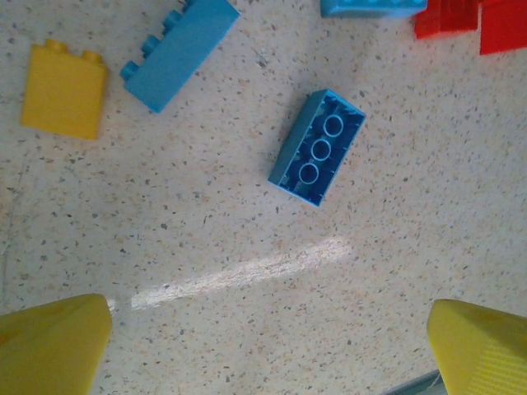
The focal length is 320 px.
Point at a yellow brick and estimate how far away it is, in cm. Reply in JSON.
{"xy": [67, 84], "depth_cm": 15.2}
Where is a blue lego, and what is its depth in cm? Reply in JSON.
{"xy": [326, 127], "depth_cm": 19.8}
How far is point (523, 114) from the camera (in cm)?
26.5
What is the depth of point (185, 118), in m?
0.186
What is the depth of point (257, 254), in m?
0.218
